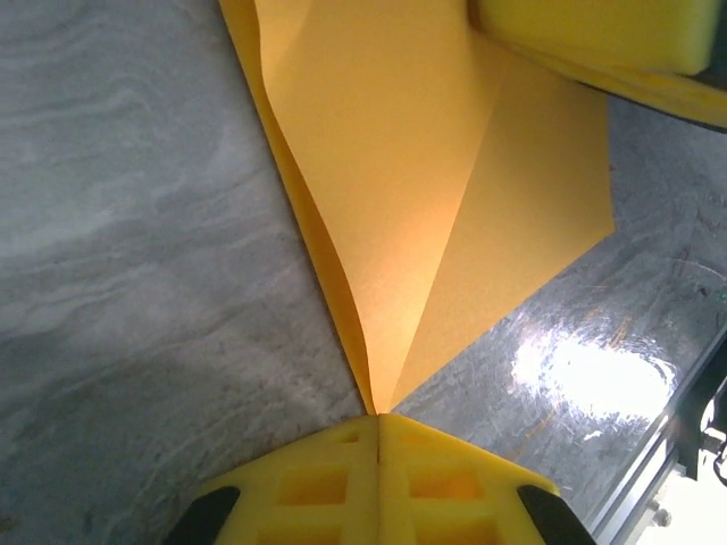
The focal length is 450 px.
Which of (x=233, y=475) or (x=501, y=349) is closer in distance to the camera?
(x=233, y=475)

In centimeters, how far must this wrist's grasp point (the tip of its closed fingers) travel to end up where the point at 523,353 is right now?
5.6

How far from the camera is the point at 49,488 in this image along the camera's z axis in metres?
0.061

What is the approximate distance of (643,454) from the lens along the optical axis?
22.0cm

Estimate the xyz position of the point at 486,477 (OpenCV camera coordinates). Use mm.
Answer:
(17, 30, 65)

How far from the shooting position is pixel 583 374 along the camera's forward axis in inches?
6.12

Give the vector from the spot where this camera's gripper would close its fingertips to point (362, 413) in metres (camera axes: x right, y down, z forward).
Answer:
(-0.003, -0.005, 0.002)

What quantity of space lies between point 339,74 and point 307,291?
0.037 meters

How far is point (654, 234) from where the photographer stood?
0.538ft

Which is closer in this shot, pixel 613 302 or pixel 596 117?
pixel 596 117

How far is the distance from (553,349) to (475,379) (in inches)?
1.47

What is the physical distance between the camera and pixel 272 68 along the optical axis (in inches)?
2.55

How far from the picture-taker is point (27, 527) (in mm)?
61

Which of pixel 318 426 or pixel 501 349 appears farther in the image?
pixel 501 349

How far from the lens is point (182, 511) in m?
0.074

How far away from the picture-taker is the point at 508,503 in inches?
2.31

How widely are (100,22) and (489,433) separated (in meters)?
0.125

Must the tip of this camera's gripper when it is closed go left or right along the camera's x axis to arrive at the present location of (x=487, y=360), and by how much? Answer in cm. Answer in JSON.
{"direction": "right", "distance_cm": 3.0}

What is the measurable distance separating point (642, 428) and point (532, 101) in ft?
0.595

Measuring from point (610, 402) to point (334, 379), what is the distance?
0.141 meters

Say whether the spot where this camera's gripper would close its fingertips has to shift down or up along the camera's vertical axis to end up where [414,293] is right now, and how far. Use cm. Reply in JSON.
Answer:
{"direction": "up", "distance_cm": 3.1}

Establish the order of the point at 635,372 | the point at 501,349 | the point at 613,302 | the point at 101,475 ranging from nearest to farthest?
the point at 101,475 → the point at 501,349 → the point at 613,302 → the point at 635,372

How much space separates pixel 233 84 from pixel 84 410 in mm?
50

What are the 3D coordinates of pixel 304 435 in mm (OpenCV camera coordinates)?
(-12, 31, 86)

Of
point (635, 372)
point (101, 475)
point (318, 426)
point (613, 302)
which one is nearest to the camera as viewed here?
point (101, 475)

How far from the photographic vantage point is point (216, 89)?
0.062 meters

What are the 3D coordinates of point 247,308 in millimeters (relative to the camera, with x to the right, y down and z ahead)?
(-20, 6, 72)
